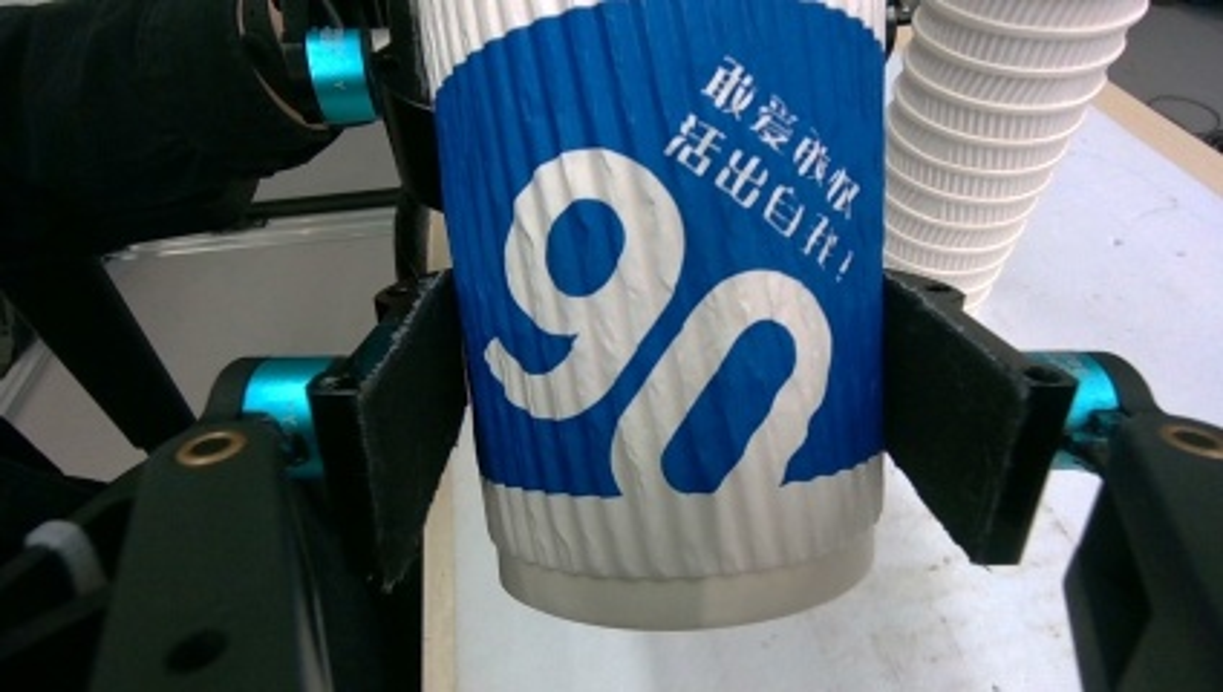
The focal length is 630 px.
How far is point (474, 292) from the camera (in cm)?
8.9
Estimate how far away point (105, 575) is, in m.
0.07
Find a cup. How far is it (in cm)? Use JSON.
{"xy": [664, 151], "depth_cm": 7.6}
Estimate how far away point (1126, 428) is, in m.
0.07
